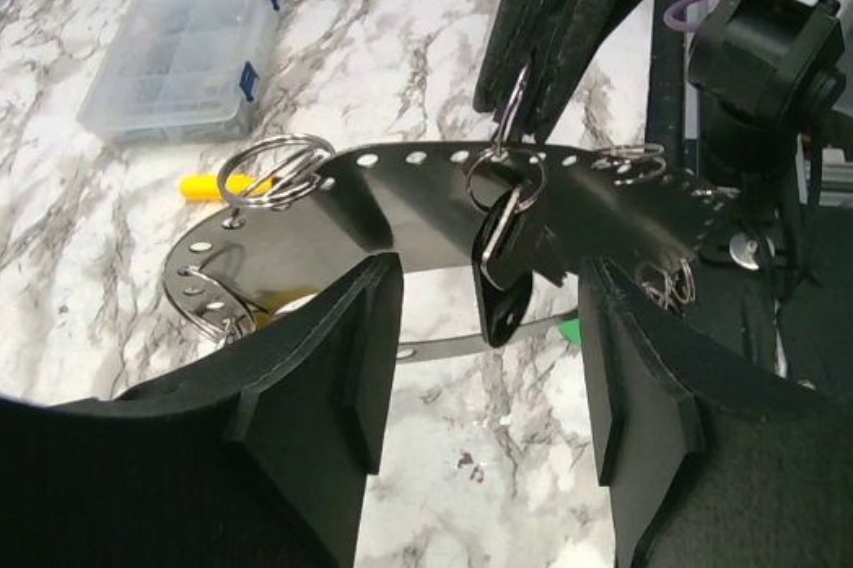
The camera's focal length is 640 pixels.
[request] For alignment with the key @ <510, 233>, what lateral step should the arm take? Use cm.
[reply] right 0.5 cm
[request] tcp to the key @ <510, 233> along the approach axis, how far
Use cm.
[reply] 0.7 cm
